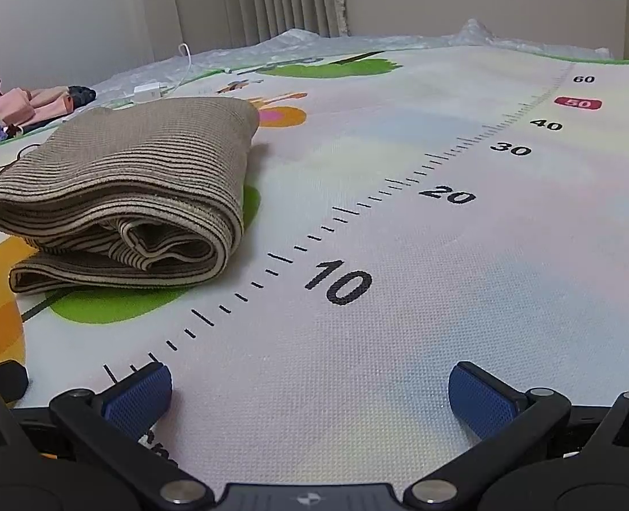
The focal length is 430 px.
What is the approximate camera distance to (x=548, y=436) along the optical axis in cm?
7.0

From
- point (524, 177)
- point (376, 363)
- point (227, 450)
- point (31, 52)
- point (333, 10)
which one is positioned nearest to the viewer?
point (227, 450)

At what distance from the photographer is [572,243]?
0.192 m

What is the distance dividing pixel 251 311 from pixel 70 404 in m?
0.116

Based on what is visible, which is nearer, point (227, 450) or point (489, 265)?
point (227, 450)

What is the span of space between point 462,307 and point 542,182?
5.38 inches

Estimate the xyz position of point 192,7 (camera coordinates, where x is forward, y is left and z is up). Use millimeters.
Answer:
(1953, 653, 1340)

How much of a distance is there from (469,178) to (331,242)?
0.363 feet

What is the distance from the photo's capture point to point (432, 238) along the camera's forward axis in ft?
0.696

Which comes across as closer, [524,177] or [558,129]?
[524,177]

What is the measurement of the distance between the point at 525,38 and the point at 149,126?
6.518ft

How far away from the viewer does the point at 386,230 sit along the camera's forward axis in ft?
0.736

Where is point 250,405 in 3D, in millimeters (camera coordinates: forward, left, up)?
(145, 23, -53)

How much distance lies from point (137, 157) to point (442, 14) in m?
2.063

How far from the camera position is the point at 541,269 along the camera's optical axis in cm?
17.9

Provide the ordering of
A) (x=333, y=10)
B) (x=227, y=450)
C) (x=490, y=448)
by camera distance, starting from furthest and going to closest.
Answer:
(x=333, y=10) > (x=227, y=450) > (x=490, y=448)

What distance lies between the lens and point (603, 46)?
141.8cm

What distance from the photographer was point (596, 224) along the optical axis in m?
0.202

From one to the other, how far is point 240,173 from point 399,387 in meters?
0.164

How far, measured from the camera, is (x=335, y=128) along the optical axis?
0.380m

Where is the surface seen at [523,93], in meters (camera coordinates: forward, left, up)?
(0.432, -0.244, 0.191)

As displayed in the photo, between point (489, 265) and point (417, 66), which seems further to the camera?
point (417, 66)

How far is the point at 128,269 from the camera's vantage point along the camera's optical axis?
217mm
